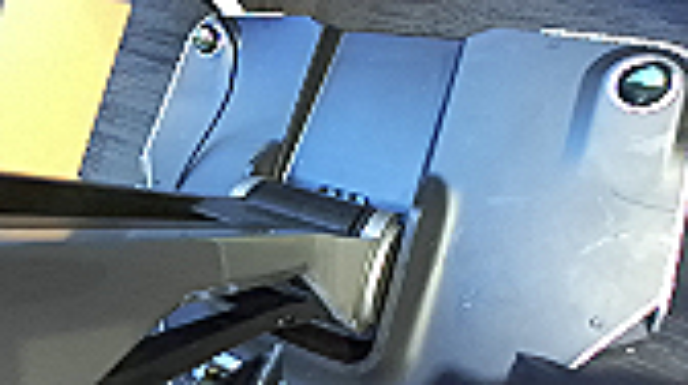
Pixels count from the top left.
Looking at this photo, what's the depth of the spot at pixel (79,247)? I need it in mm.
about 106 mm
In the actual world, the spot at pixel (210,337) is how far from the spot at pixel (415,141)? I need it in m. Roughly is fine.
about 0.35 m
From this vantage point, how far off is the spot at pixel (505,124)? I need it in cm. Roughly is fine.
about 39 cm
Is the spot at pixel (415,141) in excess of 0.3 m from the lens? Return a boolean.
true
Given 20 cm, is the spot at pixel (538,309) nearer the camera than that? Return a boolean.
false
